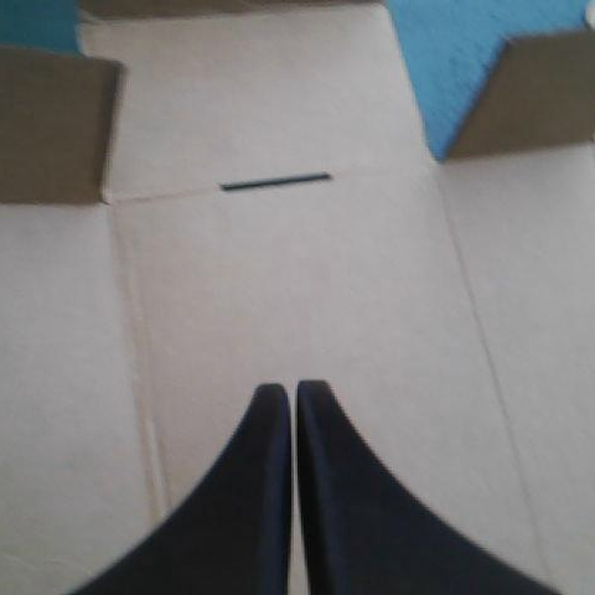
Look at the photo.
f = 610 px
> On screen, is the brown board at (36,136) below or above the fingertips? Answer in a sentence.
In the image, the brown board at (36,136) is above the fingertips.
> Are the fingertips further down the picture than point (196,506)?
No.
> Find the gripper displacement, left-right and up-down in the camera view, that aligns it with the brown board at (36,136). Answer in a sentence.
Aiming the tool tip at the brown board at (36,136) without moving forward requires 116 mm to the left and 27 mm up.
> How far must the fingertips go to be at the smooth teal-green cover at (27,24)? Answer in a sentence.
The separation between the fingertips and the smooth teal-green cover at (27,24) measures 297 mm.
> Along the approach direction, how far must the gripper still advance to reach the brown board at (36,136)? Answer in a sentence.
Projected onto the approach axis, the distance from the fingertips to the brown board at (36,136) comes to 190 mm.
